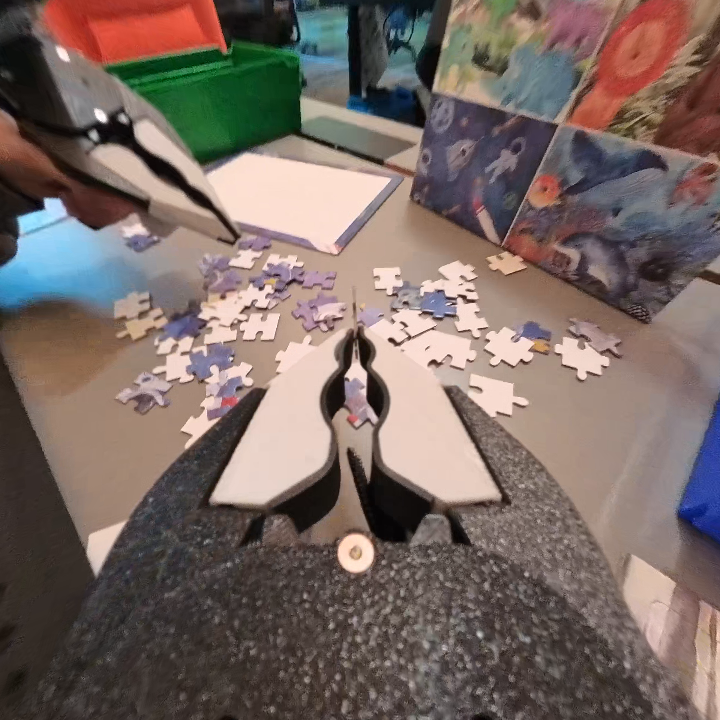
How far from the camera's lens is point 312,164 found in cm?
48.4

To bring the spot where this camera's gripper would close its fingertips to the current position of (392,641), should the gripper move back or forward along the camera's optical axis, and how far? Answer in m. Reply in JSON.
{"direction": "back", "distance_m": 0.110}

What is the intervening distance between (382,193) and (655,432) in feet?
1.279

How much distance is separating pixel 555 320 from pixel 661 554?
0.175m

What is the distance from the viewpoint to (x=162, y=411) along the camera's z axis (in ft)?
0.725

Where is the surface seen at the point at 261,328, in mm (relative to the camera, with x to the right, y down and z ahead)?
(-87, -28, 269)

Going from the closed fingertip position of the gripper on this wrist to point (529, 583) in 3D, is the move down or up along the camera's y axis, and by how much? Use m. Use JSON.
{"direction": "down", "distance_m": 0.050}

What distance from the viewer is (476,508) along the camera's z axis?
0.206 feet

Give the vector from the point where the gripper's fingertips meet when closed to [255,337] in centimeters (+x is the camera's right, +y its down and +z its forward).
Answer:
(-9.0, -0.4, 11.0)

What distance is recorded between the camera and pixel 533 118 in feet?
0.885

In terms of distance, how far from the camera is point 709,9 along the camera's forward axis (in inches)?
7.20

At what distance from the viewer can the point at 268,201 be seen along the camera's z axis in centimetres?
41.2

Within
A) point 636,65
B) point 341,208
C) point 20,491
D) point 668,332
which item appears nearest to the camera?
point 20,491

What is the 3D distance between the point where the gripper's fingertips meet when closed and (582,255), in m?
0.255

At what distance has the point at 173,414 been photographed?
0.720 feet

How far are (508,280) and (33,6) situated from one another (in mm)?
375

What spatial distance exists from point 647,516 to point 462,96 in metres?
0.388

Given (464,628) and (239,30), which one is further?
(239,30)

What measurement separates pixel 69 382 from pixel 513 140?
1.450ft

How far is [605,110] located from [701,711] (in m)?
0.359

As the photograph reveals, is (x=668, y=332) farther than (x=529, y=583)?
Yes

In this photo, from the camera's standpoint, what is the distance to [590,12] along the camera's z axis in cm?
22.1

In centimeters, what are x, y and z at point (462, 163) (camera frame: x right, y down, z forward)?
(11.3, -21.8, 33.4)

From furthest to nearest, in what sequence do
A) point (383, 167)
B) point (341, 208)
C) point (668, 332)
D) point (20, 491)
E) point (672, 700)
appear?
point (383, 167), point (341, 208), point (668, 332), point (20, 491), point (672, 700)

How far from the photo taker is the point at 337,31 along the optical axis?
4.473 meters

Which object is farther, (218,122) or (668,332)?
(218,122)

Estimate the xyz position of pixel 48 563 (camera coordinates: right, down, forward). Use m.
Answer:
(-0.158, 0.103, 0.153)
